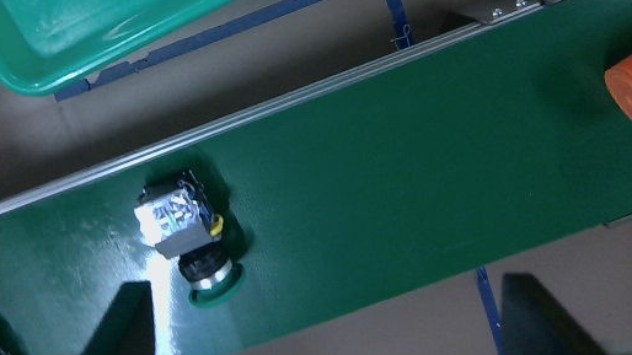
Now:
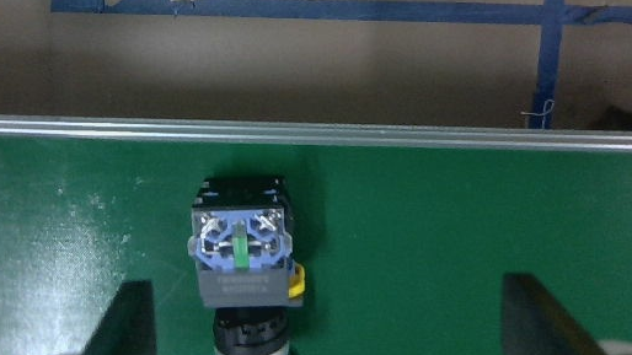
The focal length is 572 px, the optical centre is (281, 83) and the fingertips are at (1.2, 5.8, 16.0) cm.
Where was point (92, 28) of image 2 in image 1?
[88, 102]
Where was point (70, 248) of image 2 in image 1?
[85, 259]
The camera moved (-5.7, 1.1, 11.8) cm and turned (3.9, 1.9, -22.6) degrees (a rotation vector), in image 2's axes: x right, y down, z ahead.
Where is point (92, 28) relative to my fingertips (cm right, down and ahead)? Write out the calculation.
Match in image 1: (88, 102)
Lens distortion: small
Corrected for the turn = (88, 102) rotated by (-3.9, -1.9, 22.6) degrees = (67, 60)
Disparity in y = 60 - 28 = 32 px
Pixels from centre = 60 - 83 = -23 px
Depth = (focal length * move down - pixels from centre * move ahead) / disparity = (572 * 1.1 - (-23) * 11.8) / 32 = (629.2 - (-271.4)) / 32 = 900.6 / 32 = 28.1 cm
Right of the camera = (x - centre x) * depth / focal length = (92 - 281) * 28.1 / 572 = -9.3 cm
Down from the camera = (y - centre y) * depth / focal length = (28 - 83) * 28.1 / 572 = -2.7 cm
From the fingertips = (right, down, depth) - fingertips = (-9.3, -2.7, 28.1) - (1.2, 5.8, 16.0) = (-10.5, -8.5, 12.1) cm
Is that point where the fingertips would close? no
